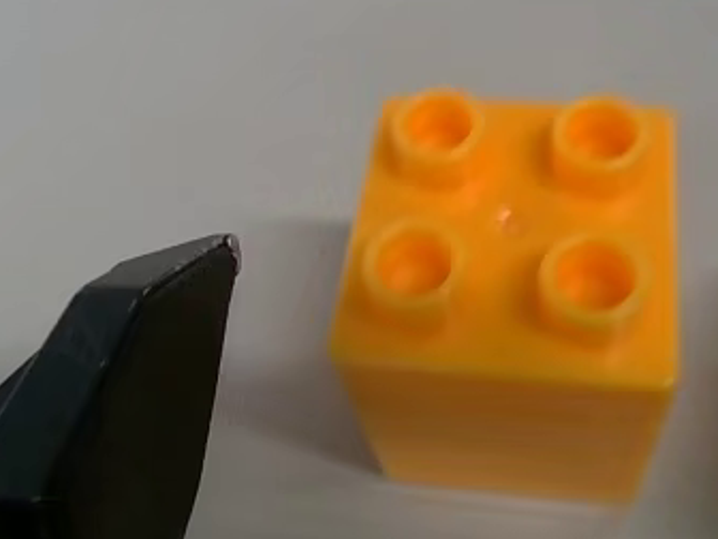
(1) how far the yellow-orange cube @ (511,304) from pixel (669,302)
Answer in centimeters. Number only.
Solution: 1.4
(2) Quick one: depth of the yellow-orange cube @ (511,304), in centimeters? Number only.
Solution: 7.5
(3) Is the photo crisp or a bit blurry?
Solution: A bit blurry
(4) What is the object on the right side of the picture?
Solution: It is a toy building brick with four round studs on top.
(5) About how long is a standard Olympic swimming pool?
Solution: 50 metres
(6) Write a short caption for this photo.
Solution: Gripper beside an orange toy brick
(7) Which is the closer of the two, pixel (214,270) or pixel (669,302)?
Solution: pixel (669,302)
